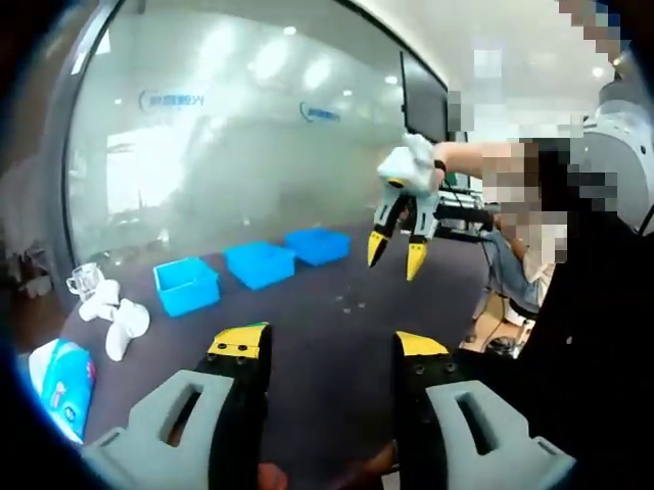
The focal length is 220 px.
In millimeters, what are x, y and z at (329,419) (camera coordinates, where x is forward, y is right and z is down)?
(150, -3, 167)

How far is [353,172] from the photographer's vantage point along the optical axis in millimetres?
1040

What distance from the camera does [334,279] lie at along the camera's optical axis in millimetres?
470

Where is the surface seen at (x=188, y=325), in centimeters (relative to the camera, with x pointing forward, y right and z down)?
(28.7, -24.6, 14.6)

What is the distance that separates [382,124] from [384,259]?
37.04 inches

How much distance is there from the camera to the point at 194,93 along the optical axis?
1.595 ft

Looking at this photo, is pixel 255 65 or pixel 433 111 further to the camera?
pixel 433 111

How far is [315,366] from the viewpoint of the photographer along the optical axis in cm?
22.2

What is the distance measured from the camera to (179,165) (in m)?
0.527

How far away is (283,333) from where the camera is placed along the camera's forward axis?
0.948 ft

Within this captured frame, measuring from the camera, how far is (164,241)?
535mm

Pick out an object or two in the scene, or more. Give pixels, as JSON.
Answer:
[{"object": "glass wall", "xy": [234, 142]}]

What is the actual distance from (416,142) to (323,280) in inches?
13.13

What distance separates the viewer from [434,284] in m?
0.405

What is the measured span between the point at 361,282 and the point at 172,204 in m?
0.606

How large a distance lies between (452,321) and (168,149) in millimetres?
834

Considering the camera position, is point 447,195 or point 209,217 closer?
point 209,217

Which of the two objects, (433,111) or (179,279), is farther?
(433,111)
